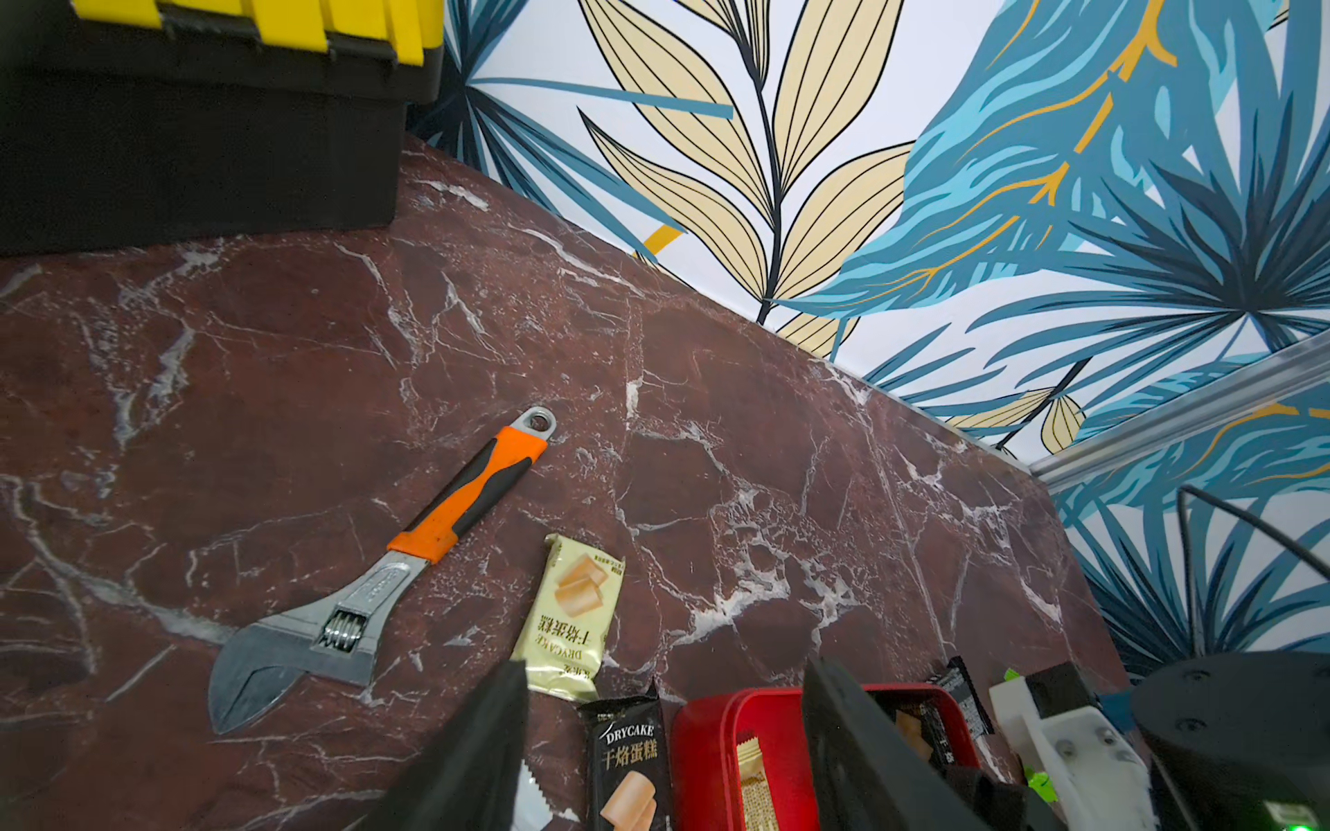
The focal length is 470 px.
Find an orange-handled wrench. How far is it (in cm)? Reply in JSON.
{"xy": [375, 582], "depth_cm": 22.6}
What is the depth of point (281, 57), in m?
0.210
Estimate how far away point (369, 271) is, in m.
0.317
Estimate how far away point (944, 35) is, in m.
0.346
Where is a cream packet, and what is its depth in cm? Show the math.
Pixel: (576, 618)
Opposite edges: (531, 608), (608, 631)
Size in the image = sqrt((608 - 531)^2 + (631 - 608)^2) = 80 px
Physical size ≈ 4.5 cm
Distance from the camera = focal length * physical size / size in the image = 470 * 4.5 / 80 = 26.4 cm
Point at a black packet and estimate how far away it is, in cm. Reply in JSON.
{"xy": [630, 755], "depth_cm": 23.4}
